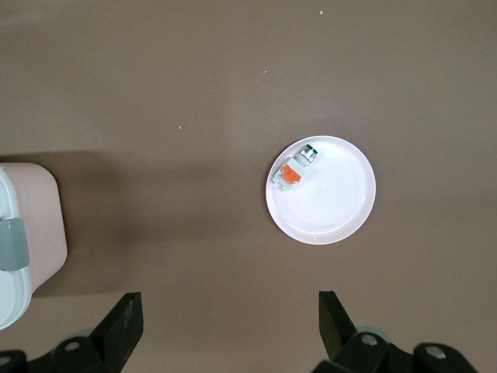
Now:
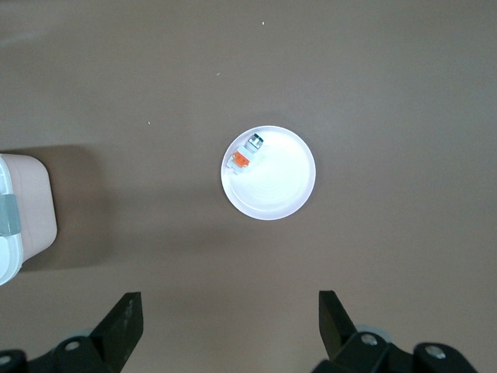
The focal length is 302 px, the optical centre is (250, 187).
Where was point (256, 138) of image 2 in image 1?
[310, 150]
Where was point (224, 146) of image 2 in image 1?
[268, 157]
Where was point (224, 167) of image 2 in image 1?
[270, 182]
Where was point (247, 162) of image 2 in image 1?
[298, 178]
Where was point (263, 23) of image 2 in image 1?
[321, 12]
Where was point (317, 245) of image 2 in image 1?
[370, 273]
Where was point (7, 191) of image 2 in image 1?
[12, 214]
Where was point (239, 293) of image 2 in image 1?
[278, 325]
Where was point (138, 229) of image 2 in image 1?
[164, 251]
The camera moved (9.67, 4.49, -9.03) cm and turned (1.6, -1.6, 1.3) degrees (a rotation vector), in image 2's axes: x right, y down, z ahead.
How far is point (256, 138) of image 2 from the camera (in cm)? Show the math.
In image 1: (310, 150)
Lens distortion: small
Corrected for the turn = (310, 150) rotated by (-1.6, 1.6, -1.3) degrees = (318, 157)
Shift in x = 318 - 256 = 62 px
Pixels from centre = 318 - 250 = 68 px
Depth = (focal length * move right - pixels from centre * move ahead) / shift = (302 * 9.67 - 68 * (-9.03)) / 62 = (2920.34 - (-614.04)) / 62 = 3534.38 / 62 = 57.0 cm
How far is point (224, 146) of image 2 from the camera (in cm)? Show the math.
In image 1: (268, 157)
Lens distortion: small
Corrected for the turn = (268, 157) rotated by (-1.6, 1.6, -1.3) degrees = (276, 165)
Shift in x = 276 - 224 = 52 px
Pixels from centre = 276 - 250 = 26 px
Depth = (focal length * move right - pixels from centre * move ahead) / shift = (302 * 9.67 - 26 * (-9.03)) / 52 = (2920.34 - (-234.78)) / 52 = 3155.12 / 52 = 60.7 cm
